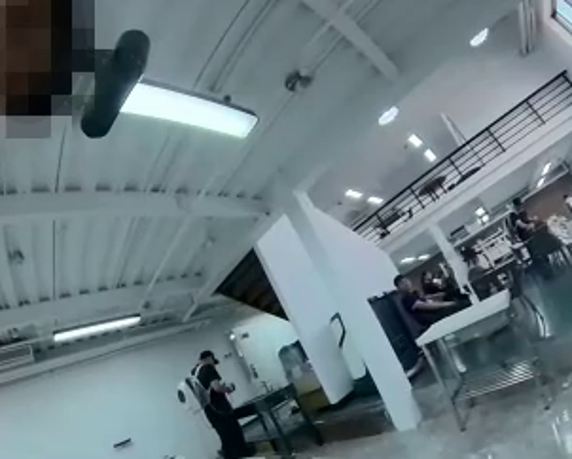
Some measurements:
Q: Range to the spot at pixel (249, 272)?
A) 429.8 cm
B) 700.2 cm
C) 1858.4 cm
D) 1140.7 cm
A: A
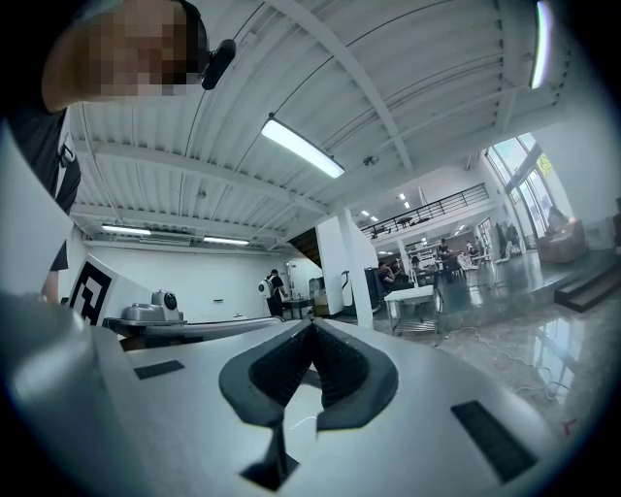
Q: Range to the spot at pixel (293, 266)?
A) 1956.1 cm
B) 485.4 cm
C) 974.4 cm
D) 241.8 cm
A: B
